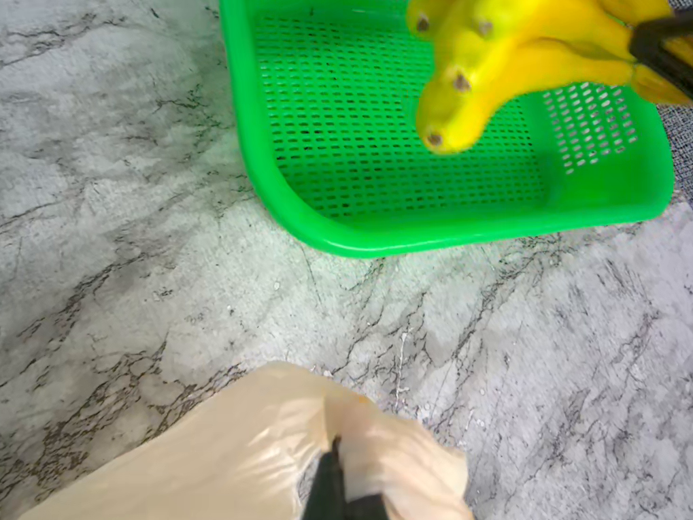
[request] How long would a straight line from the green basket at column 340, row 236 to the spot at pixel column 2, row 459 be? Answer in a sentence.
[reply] The distance is about 0.201 m.
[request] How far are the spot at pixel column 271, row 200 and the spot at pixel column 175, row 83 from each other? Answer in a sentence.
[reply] They're about 0.153 m apart.
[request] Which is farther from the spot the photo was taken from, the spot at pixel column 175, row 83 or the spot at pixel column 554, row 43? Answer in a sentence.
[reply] The spot at pixel column 175, row 83 is further.
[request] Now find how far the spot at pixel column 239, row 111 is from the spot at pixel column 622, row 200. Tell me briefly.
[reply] Looks like 0.336 m.
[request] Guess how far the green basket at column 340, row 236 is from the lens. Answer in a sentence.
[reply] I'd estimate 0.236 m.
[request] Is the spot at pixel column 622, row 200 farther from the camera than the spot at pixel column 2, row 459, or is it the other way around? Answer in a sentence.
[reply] I think the spot at pixel column 622, row 200.
